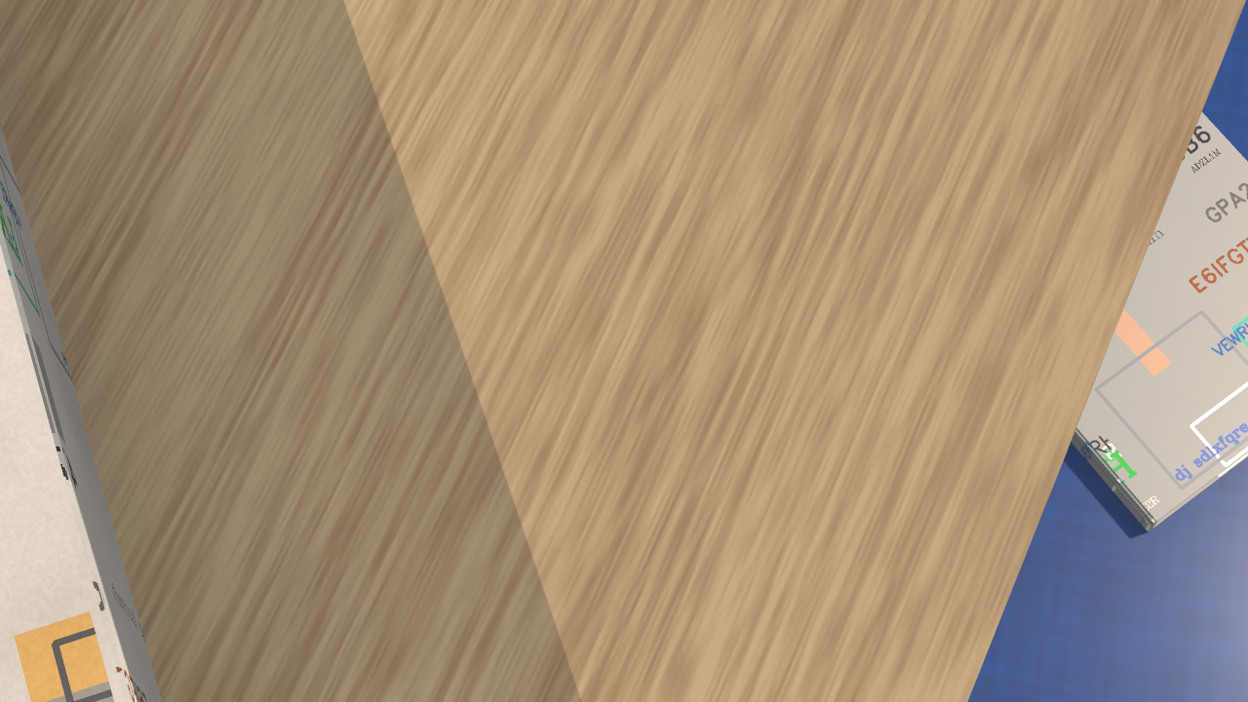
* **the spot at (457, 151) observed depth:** 444 mm.
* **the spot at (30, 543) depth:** 376 mm.
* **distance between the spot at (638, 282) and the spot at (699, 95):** 38 mm.
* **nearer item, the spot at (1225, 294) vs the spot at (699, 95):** The spot at (699, 95).
